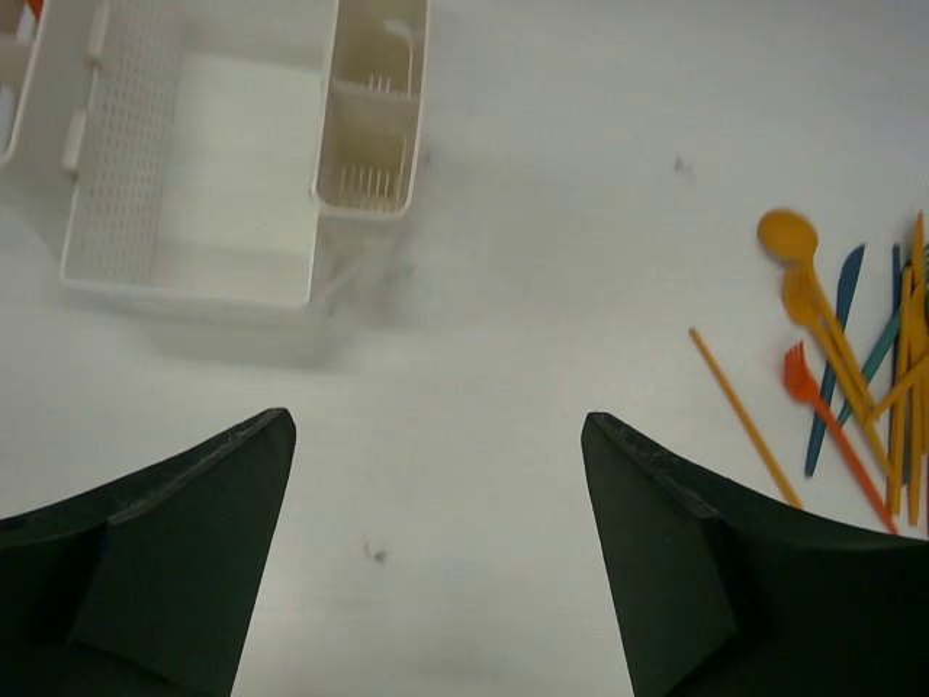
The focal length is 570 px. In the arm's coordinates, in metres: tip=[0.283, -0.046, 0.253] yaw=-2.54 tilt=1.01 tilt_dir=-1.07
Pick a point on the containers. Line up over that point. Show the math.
Containers: pixel (366, 90)
Going straight down, the gripper lands at: (398, 425)
Error right in the picture ~ -0.023 m
Error up in the picture ~ 0.154 m
Picture right, in the arm's axes = (cos(yaw), sin(yaw)) = (cos(-2.54), sin(-2.54)) = (-0.824, -0.566)
Picture up, in the arm's axes = (-sin(yaw), cos(yaw)) = (0.566, -0.824)
Move = error right * picture right + error up * picture up = -0.023 * (-0.824, -0.566) + 0.154 * (0.566, -0.824) = (0.106, -0.114) m
Goal = tip + move = (0.283, -0.046) + (0.106, -0.114) = (0.389, -0.160) m
Length of the move = sqrt(0.106**2 + (-0.114)**2) = 0.156 m
Already lined up (within 0.02 m)? 0.156 >= 0.02, so no
